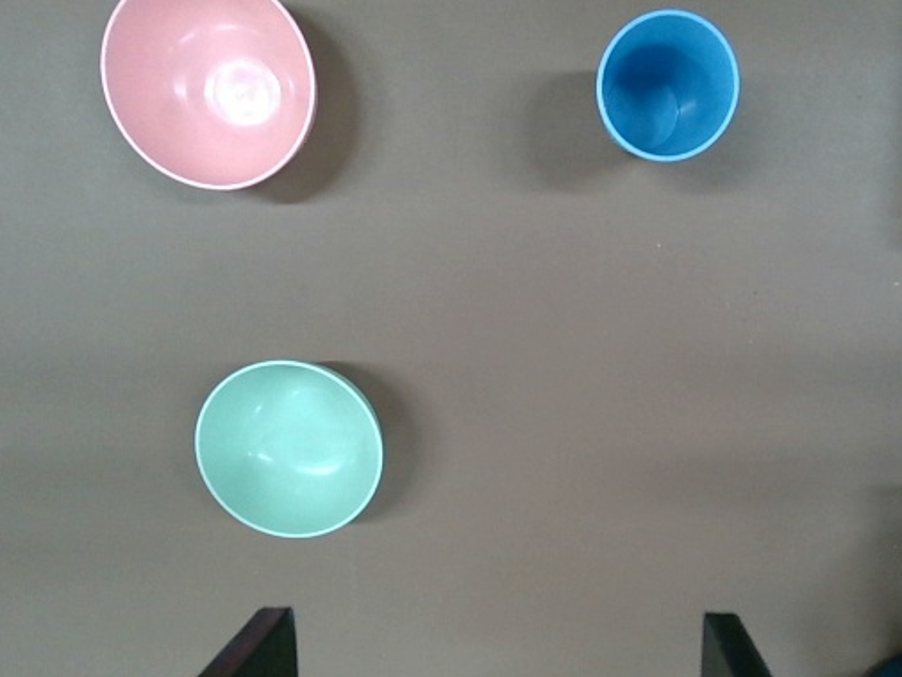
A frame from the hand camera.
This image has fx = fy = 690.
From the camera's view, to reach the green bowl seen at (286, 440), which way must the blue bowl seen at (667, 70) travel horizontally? left
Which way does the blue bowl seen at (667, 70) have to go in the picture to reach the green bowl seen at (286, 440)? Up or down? down
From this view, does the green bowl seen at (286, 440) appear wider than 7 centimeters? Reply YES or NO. YES
